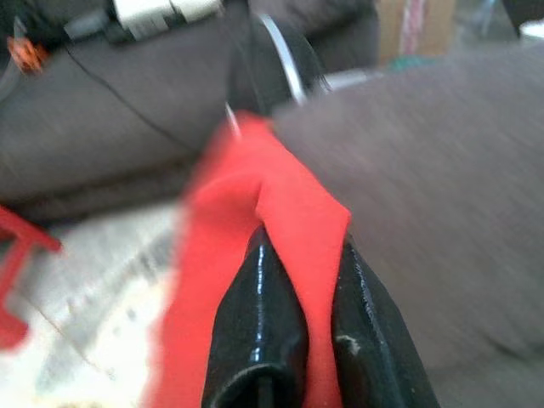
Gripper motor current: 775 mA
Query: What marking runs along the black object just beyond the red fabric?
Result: A pale stripe
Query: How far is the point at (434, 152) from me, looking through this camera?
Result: 24.1 cm
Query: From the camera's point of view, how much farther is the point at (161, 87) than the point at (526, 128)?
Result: 53.6 cm
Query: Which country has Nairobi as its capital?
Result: Kenya
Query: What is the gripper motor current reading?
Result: 775 mA
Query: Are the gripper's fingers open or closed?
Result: Closed on the red fabric
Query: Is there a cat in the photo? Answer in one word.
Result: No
